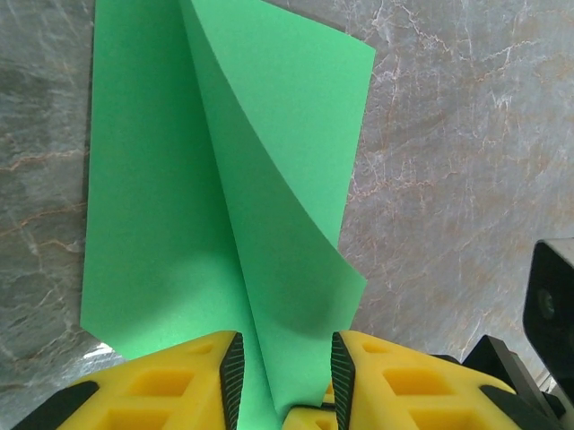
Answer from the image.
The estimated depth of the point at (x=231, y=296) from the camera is 0.116 m.
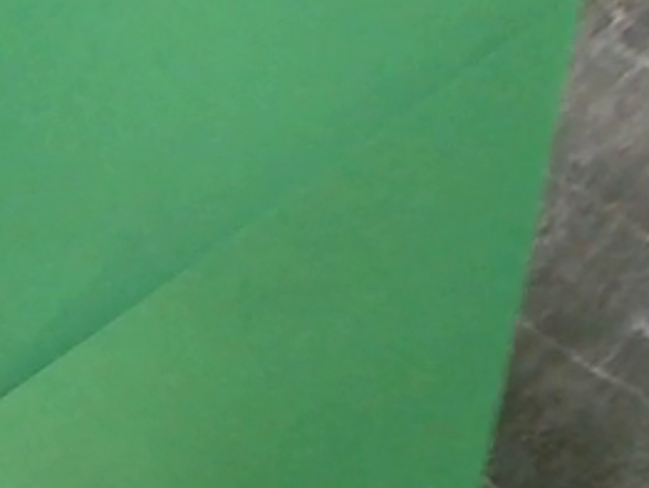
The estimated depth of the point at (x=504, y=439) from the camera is 0.116 m.
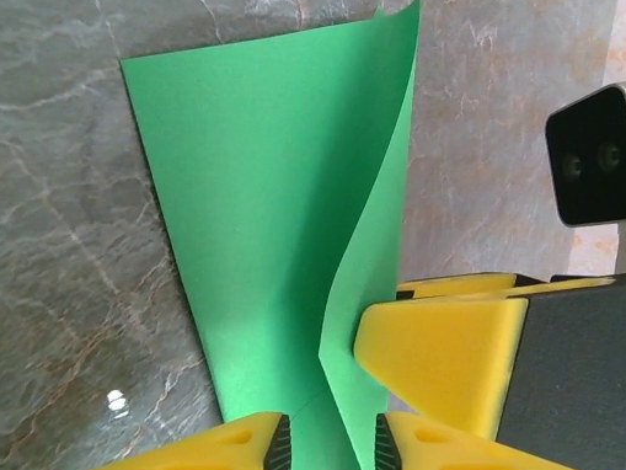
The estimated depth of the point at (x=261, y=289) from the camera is 0.114 m.
